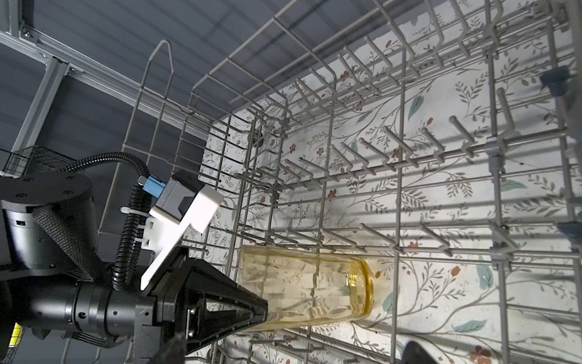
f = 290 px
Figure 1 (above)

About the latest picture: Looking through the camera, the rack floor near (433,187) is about 12.4 inches away.
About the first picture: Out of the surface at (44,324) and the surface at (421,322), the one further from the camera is the surface at (421,322).
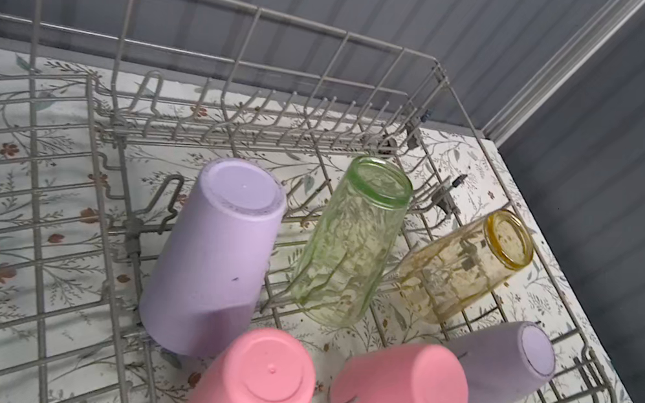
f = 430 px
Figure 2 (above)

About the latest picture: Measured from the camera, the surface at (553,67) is 30.8 inches away.
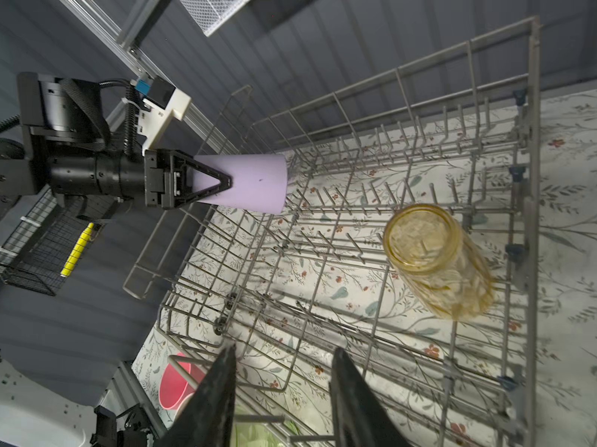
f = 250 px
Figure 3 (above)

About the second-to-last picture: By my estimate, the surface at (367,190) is 14.1 inches from the camera.
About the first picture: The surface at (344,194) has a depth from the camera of 16.1 inches.
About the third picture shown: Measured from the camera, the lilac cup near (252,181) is 13.6 inches away.
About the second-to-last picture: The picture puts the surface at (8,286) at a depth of 15.0 inches.
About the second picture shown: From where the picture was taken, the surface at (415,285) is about 18.8 inches away.
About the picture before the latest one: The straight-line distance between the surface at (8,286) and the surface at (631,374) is 33.4 inches.
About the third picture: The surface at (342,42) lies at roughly 18.7 inches from the camera.
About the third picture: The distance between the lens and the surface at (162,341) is 26.2 inches.
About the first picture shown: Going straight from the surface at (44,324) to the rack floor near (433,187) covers 14.8 inches.
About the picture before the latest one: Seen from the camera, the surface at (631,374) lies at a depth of 26.6 inches.
